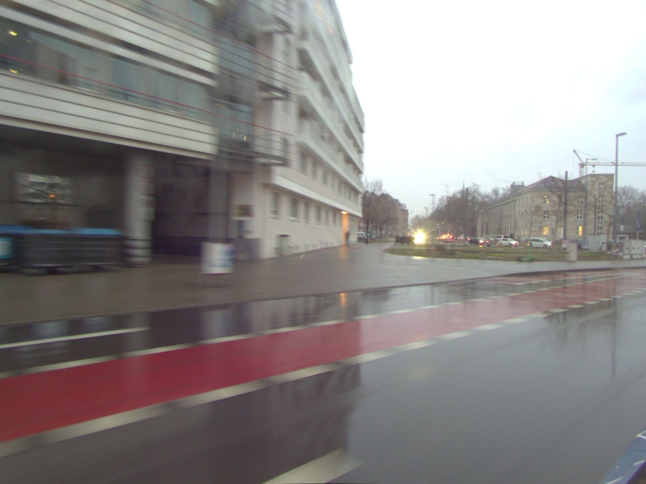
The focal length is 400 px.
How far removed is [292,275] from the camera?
14197mm

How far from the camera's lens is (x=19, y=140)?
559 inches

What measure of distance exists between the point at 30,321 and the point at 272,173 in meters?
14.6

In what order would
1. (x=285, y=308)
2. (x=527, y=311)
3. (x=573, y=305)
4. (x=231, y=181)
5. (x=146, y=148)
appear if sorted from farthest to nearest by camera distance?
(x=285, y=308)
(x=231, y=181)
(x=146, y=148)
(x=573, y=305)
(x=527, y=311)

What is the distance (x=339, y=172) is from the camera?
3731cm

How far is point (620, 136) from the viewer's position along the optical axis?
2786 cm

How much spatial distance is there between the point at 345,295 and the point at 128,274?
7368 millimetres

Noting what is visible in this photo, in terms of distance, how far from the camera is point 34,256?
1183cm

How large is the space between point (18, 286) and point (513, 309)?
11847 millimetres

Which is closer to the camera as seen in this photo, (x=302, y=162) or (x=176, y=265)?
(x=176, y=265)

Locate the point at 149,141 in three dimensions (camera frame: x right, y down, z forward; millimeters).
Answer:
(-6444, -3600, 14964)

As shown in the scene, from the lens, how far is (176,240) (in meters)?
22.0

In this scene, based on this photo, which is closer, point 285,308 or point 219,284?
point 219,284

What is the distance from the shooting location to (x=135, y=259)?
15.2 metres

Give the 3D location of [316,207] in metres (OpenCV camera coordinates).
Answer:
(-0.54, -2.73, 32.61)

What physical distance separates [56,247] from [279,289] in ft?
22.7

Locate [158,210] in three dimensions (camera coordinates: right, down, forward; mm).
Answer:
(-9091, -1681, 22313)

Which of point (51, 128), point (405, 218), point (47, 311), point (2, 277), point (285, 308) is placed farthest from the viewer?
point (405, 218)

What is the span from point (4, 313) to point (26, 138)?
9.61 metres

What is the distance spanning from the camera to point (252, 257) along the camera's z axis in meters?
20.6

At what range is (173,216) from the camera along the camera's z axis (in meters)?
22.0

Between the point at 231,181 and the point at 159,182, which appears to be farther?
the point at 159,182

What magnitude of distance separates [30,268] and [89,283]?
216cm
